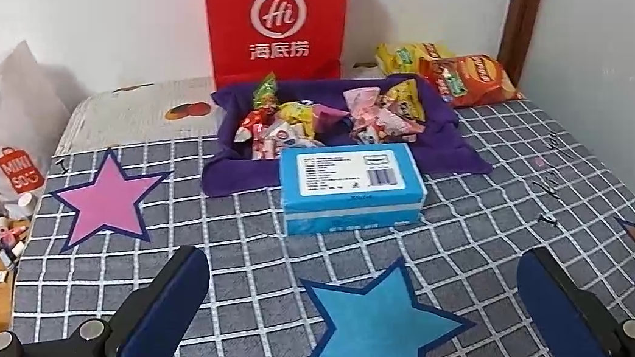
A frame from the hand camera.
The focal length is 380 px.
To bring the blue box seen at [333, 188] to the purple cloth seen at [442, 150], is the motion to the right or to the left in the image? -> right
In this gripper camera view, is the blue box seen at [333, 188] narrow enough to fit between fingers that open to 20 centimeters? -> Yes.
